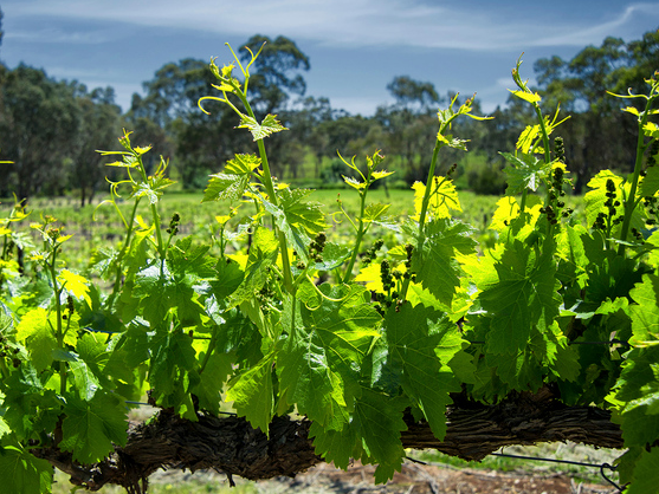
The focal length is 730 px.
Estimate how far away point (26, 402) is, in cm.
111.5
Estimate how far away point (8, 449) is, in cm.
117.7
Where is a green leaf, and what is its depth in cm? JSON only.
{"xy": [426, 359], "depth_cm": 94.6}
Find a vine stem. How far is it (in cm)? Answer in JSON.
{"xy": [271, 195], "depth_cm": 87.6}
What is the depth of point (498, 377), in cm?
101.3
